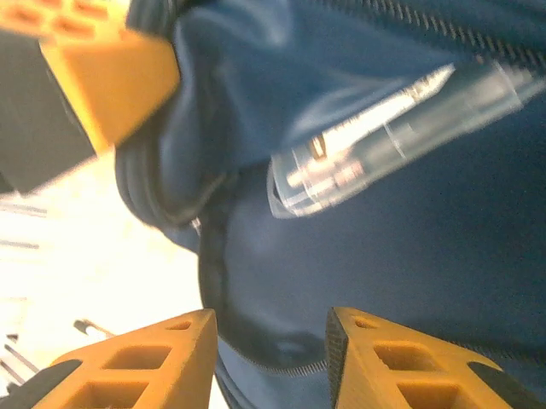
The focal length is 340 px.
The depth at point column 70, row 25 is 0.100 metres.
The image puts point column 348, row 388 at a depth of 0.072 metres.
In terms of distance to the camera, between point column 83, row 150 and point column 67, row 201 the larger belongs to point column 67, row 201.
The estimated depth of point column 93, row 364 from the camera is 0.062 metres.
